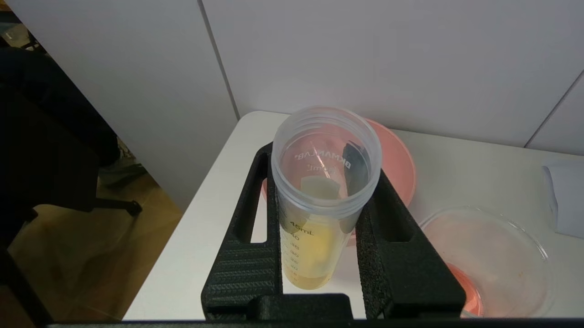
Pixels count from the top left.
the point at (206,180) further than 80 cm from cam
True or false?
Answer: False
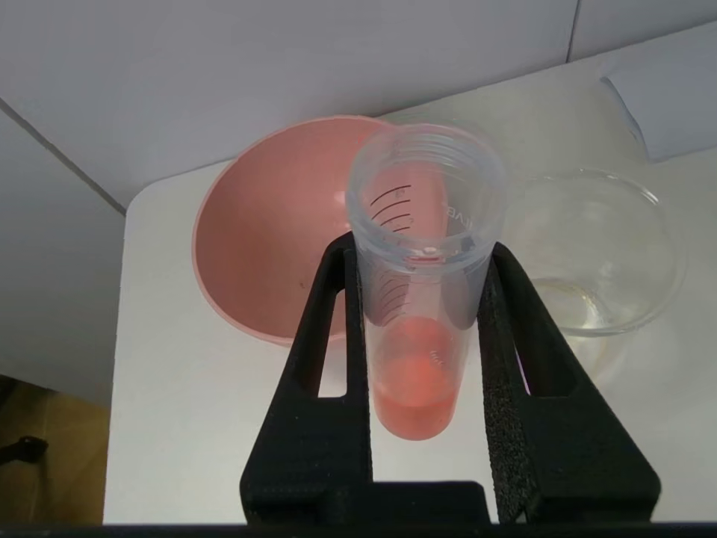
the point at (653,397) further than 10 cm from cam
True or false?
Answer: True
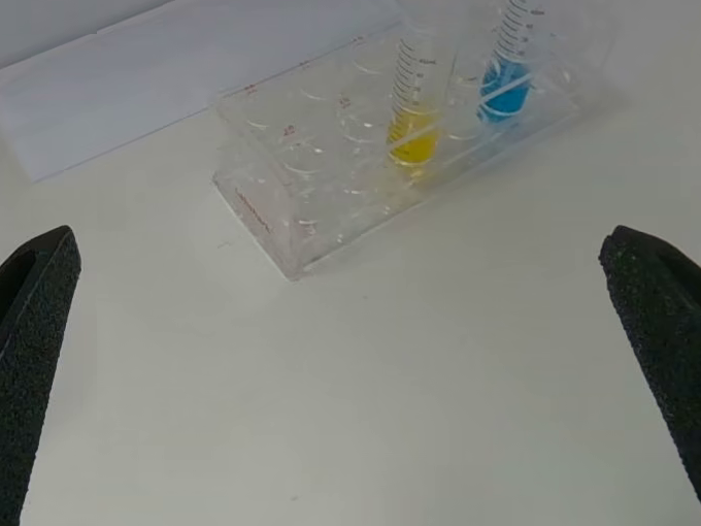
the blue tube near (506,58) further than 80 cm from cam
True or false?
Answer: False
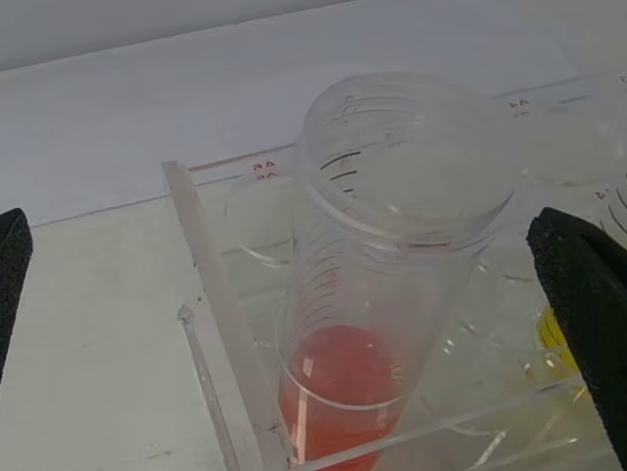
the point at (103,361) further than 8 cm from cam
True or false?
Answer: True
